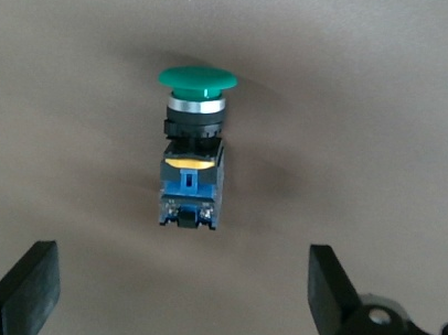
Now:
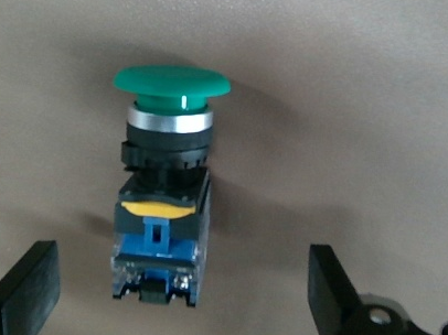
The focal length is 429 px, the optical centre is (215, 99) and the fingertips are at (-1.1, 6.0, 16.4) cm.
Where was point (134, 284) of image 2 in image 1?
[173, 216]
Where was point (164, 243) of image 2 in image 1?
[194, 186]
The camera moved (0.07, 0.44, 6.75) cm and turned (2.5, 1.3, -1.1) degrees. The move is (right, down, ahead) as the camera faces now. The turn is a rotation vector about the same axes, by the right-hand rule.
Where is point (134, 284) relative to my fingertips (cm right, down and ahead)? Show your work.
Match in image 1: (173, 216)
Lens distortion: small
Corrected for the turn = (173, 216) rotated by (-2.5, -1.3, 1.1) degrees = (160, 236)
Disparity in y = 236 - 284 = -48 px
Pixels from centre = 236 - 99 = 137 px
Depth = (focal length * move down - pixels from centre * move ahead) / disparity = (429 * 0.44 - 137 * 6.75) / (-48) = (188.76 - 924.75) / (-48) = -735.99 / (-48) = 15.3 cm
Right of the camera = (x - centre x) * depth / focal length = (134 - 215) * 15.3 / 429 = -2.9 cm
Down from the camera = (y - centre y) * depth / focal length = (284 - 99) * 15.3 / 429 = 6.6 cm
Offset = (right, down, depth) - fingertips = (-2.9, 6.6, 15.3) - (-1.1, 6.0, 16.4) = (-1.8, 0.6, -1.1) cm
Would the fingertips close on that exact spot? yes
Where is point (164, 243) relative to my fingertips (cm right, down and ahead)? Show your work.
Match in image 1: (194, 186)
Lens distortion: small
Corrected for the turn = (194, 186) rotated by (-2.5, -1.3, 1.1) degrees = (182, 205)
Disparity in y = 205 - 243 = -38 px
Pixels from centre = 205 - 99 = 106 px
Depth = (focal length * move down - pixels from centre * move ahead) / disparity = (429 * 0.44 - 106 * 6.75) / (-38) = (188.76 - 715.5) / (-38) = -526.74 / (-38) = 13.9 cm
Right of the camera = (x - centre x) * depth / focal length = (164 - 215) * 13.9 / 429 = -1.7 cm
Down from the camera = (y - centre y) * depth / focal length = (243 - 99) * 13.9 / 429 = 4.7 cm
Offset = (right, down, depth) - fingertips = (-1.7, 4.7, 13.9) - (-1.1, 6.0, 16.4) = (-0.6, -1.3, -2.5) cm
Would the fingertips close on that exact spot? maybe
